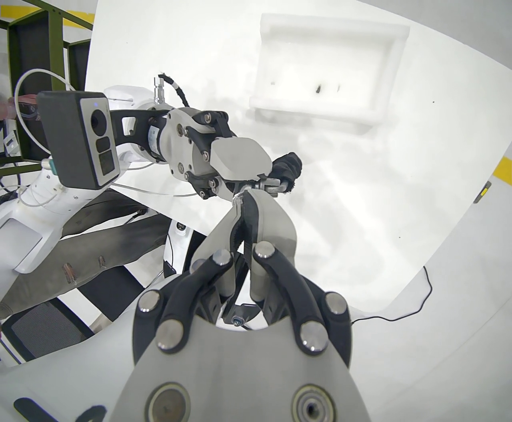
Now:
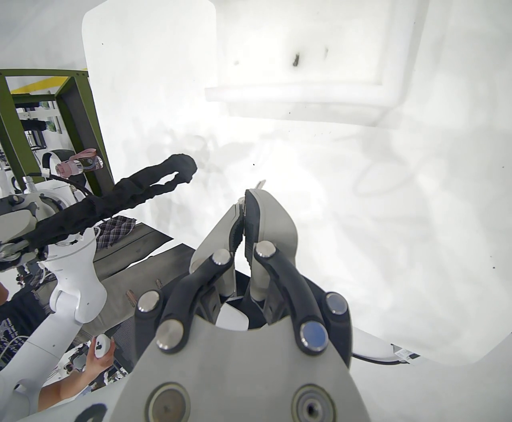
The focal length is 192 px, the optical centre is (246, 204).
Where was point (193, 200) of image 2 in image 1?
hidden
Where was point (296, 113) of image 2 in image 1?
[308, 120]
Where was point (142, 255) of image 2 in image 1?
[82, 227]
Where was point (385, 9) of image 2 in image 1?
[377, 78]
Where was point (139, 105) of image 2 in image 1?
[156, 67]
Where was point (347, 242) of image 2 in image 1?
[319, 219]
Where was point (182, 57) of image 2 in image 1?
[224, 46]
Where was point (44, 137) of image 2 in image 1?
out of view
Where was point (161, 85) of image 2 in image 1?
[191, 59]
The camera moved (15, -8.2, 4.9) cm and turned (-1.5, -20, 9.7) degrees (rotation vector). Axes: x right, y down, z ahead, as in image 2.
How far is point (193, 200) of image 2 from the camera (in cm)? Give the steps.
In image 1: hidden, so can't triangulate
Depth ≈ 48.3 cm
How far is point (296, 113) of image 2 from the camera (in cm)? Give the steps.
In image 1: (308, 120)
Lens distortion: small
Corrected for the turn = (308, 120) rotated by (1.5, 20, -9.7) degrees = (376, 80)
Disparity in x = 376 − 296 = 80 px
Pixels from centre = 376 − 246 = 130 px
Depth = (focal length × move right − pixels from centre × move ahead) / disparity = (192 × 15 − 130 × 4.9) / 80 = (2880 − 637) / 80 = 2243 / 80 = 28.0 cm
